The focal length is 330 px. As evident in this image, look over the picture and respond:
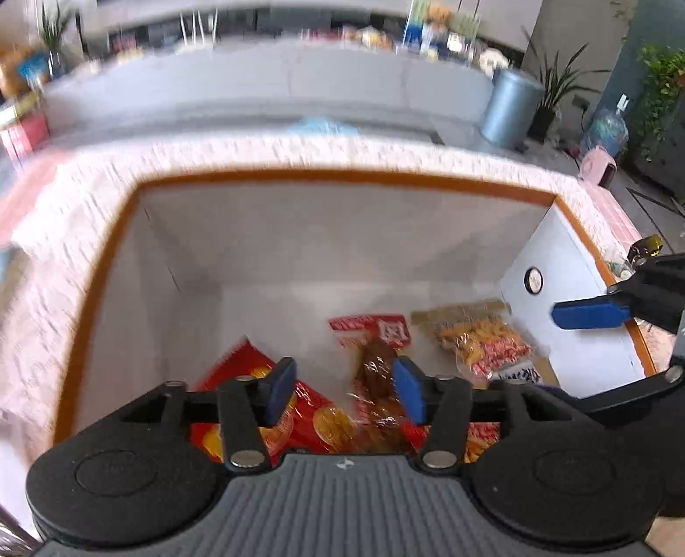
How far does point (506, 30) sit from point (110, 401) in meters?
2.131

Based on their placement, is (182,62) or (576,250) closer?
(576,250)

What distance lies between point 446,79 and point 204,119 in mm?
1164

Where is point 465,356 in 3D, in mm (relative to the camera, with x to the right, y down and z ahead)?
(86, 54, 213)

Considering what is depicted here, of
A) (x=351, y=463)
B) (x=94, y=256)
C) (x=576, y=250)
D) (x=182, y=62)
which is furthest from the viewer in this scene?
(x=182, y=62)

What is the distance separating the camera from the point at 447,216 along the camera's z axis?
0.721ft

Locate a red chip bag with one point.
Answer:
[317, 414]

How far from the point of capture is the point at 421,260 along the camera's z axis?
0.255m

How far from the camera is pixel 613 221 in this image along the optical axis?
1.427 ft

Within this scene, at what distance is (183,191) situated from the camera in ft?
0.595

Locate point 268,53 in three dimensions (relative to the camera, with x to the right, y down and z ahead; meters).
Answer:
(-0.334, -1.022, 1.210)

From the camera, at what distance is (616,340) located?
147mm

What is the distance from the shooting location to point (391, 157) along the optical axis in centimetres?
41.8

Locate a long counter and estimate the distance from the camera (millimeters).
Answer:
[265,77], 1302 millimeters

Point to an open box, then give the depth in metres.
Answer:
[343, 175], 0.188 metres

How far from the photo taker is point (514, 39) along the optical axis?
131.3 centimetres

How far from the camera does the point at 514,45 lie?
4.416ft

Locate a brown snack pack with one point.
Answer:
(379, 370)

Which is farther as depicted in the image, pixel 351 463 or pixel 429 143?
pixel 429 143

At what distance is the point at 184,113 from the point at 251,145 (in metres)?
1.265

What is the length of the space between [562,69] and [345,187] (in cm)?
212.7
